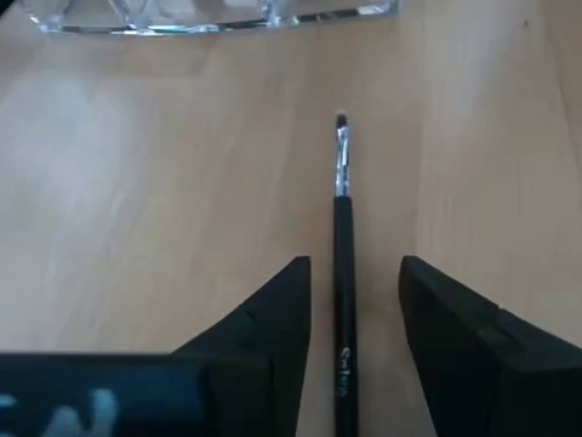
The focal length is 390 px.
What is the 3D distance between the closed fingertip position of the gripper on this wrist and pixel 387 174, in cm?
3.7

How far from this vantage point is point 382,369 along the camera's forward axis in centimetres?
9.4

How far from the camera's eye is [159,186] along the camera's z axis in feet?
0.449

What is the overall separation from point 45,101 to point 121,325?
0.377ft

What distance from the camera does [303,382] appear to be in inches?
3.88

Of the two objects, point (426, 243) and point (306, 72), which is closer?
point (426, 243)

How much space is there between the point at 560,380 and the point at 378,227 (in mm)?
70

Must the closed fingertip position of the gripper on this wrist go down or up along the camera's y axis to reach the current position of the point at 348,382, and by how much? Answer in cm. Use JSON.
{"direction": "down", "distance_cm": 2.1}

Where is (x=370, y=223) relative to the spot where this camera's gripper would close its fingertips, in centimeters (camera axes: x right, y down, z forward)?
(0.5, -1.7, 0.6)

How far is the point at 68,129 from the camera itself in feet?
0.528

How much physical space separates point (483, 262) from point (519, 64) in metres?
0.079

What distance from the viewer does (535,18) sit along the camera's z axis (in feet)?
0.468

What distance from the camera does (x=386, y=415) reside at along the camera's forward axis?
0.089 m

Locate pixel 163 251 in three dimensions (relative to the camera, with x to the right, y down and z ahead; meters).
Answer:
(-0.039, 0.010, 0.123)

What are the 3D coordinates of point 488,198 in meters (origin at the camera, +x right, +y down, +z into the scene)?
(0.058, -0.006, 0.110)

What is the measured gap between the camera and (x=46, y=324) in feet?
0.388

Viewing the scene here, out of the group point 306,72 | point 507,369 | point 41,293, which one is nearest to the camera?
point 507,369

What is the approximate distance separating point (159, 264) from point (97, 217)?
31 millimetres

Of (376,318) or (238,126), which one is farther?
(238,126)

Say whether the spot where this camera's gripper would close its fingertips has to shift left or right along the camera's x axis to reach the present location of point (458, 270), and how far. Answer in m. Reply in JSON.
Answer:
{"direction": "right", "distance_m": 0.027}

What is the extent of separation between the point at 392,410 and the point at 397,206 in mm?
55

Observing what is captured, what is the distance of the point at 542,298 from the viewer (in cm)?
9.4

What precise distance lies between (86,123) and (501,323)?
16.1cm

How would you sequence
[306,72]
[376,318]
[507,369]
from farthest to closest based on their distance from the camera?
[306,72] → [376,318] → [507,369]

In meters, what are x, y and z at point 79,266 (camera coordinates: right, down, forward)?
(-0.066, 0.015, 0.126)

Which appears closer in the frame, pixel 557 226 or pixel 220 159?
pixel 557 226

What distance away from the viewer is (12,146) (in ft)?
0.530
